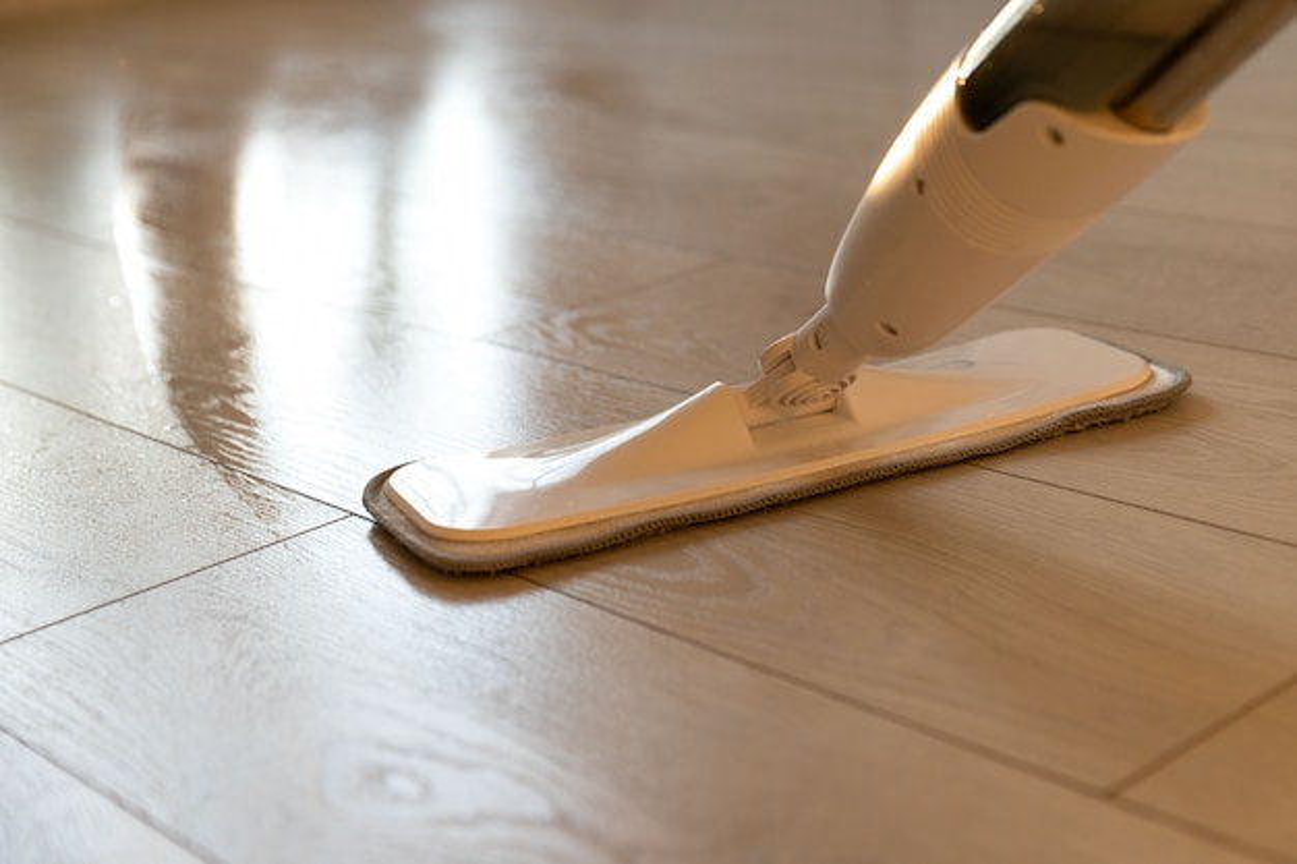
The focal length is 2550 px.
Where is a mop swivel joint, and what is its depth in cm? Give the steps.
Pixel: (792, 384)
Edge pixels: (761, 371), (836, 402)
Size in the image = √((836 - 761)² + (402 - 371)²) = 81 px
Physical size ≈ 3.9 cm
Distance = focal length × physical size / size in the image = 2550 × 3.9 / 81 = 122.8 cm
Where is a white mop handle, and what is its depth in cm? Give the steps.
Pixel: (968, 218)
Edge pixels: (794, 351), (1204, 106)
Size in the image = √((1204 - 794)² + (351 - 106)²) = 478 px
Physical size ≈ 20.5 cm
Distance = focal length × physical size / size in the image = 2550 × 20.5 / 478 = 109.4 cm
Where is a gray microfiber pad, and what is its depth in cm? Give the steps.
Pixel: (763, 492)
Edge pixels: (409, 548), (1186, 386)
Size in the image = √((1186 - 409)² + (548 - 386)²) = 794 px
Physical size ≈ 36.9 cm
Distance = focal length × physical size / size in the image = 2550 × 36.9 / 794 = 118.5 cm
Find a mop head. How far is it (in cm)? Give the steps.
Pixel: (763, 454)
Edge pixels: (390, 529), (1186, 373)
Size in the image = √((1186 - 390)² + (529 - 373)²) = 811 px
Physical size ≈ 38.9 cm
Distance = focal length × physical size / size in the image = 2550 × 38.9 / 811 = 122.3 cm
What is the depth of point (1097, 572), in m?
1.14
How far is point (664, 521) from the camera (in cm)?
117.6
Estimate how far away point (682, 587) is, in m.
1.13
